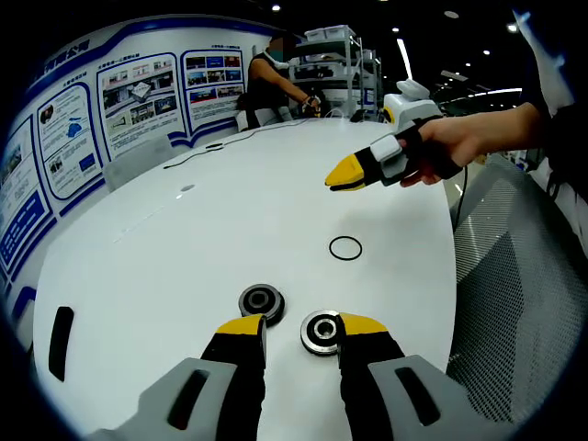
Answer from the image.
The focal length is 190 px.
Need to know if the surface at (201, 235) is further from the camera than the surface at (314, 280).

Yep

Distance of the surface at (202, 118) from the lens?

74.9 in

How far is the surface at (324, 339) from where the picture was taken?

5.4 in

